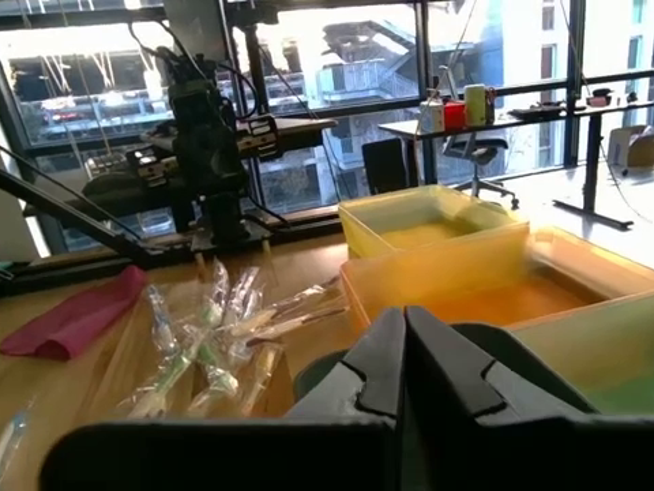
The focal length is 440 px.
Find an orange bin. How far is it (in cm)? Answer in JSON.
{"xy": [499, 280], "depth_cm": 54.5}
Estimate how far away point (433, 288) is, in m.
0.522
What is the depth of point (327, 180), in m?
3.721
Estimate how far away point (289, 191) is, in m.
3.644
